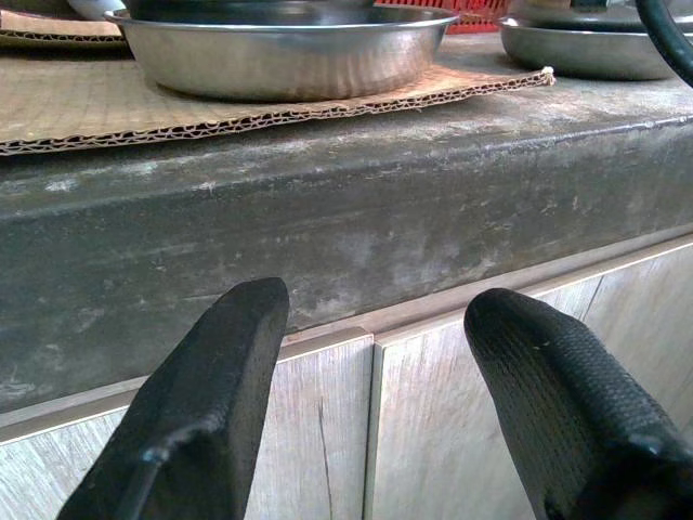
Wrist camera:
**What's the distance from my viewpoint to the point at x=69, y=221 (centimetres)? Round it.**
13 centimetres

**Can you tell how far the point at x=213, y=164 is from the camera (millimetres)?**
154 millimetres

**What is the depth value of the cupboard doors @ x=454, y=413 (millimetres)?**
288 millimetres

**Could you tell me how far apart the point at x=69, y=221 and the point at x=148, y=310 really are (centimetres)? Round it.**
4 centimetres

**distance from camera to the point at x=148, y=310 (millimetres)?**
159 millimetres

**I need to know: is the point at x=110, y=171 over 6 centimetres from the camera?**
Yes

